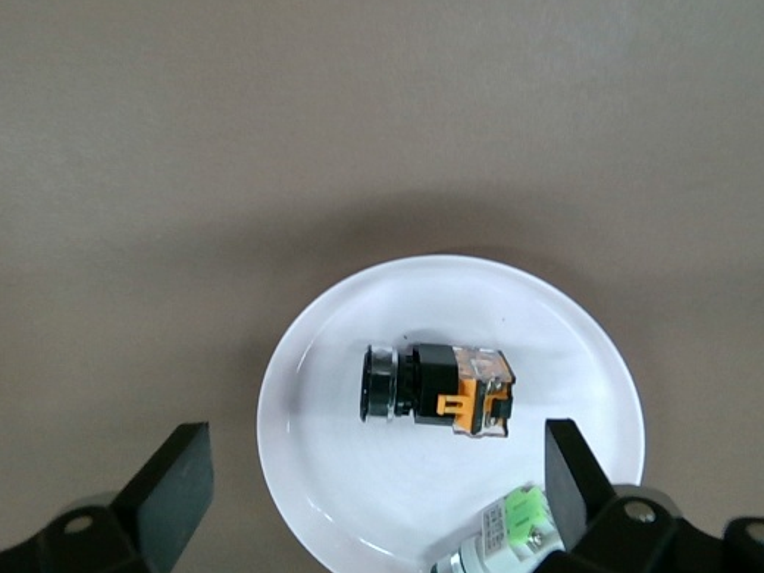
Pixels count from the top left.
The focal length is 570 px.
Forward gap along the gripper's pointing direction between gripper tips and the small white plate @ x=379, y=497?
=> About 120 mm along the axis.
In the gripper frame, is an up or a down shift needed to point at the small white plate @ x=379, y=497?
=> Shift down.
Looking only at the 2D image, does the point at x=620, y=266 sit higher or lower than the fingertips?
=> The point at x=620, y=266 is higher in the 2D image.
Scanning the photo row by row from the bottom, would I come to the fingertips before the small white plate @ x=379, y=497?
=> No.
